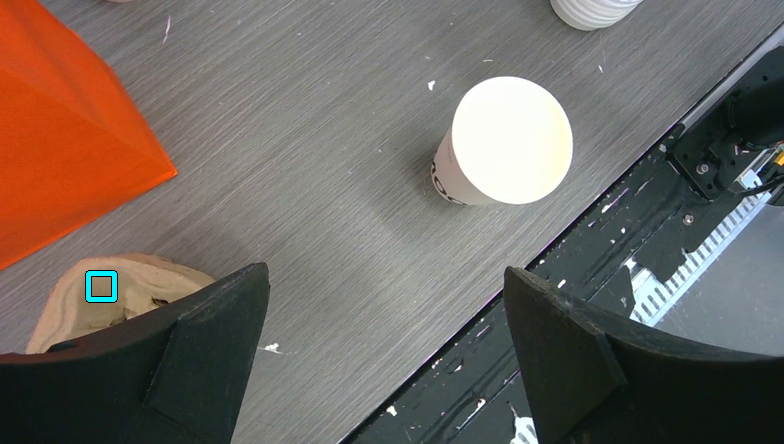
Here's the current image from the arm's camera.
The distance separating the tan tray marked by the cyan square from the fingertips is 22.4 centimeters.
